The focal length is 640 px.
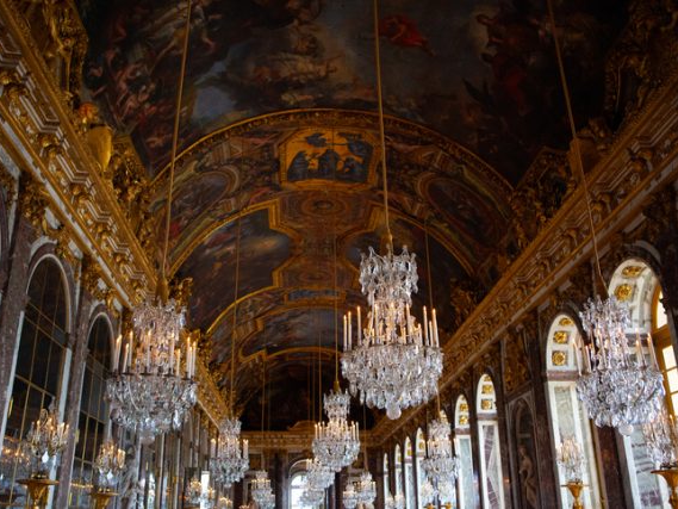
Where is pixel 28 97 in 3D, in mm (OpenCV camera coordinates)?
(-3384, -1712, 7043)

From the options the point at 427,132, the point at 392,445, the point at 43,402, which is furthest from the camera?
the point at 392,445

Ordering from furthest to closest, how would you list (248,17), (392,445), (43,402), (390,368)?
(392,445), (248,17), (43,402), (390,368)

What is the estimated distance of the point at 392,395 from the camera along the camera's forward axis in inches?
253

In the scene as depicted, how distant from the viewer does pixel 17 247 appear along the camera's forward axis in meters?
7.05

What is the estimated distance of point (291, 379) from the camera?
111 ft

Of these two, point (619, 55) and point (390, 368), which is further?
point (619, 55)

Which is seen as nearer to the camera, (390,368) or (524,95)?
(390,368)

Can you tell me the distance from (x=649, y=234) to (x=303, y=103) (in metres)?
7.14

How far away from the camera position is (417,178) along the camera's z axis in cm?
1458

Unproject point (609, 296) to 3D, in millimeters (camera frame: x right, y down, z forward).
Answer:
(2777, 428, 6581)

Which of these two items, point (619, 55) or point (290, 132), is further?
point (290, 132)

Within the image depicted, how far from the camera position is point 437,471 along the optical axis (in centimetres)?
1297

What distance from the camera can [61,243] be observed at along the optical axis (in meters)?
8.43

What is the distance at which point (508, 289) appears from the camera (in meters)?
13.3

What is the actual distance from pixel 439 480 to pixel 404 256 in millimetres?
7751

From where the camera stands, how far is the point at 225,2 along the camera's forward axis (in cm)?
985

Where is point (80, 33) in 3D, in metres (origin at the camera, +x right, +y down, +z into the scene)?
(-3.33, -2.84, 8.33)

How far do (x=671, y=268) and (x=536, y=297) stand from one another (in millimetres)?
4403

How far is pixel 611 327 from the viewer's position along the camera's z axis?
6.48m

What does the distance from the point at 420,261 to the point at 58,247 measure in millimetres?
11237

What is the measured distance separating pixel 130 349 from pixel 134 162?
6.04 meters

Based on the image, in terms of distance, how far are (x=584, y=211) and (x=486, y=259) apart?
5256mm
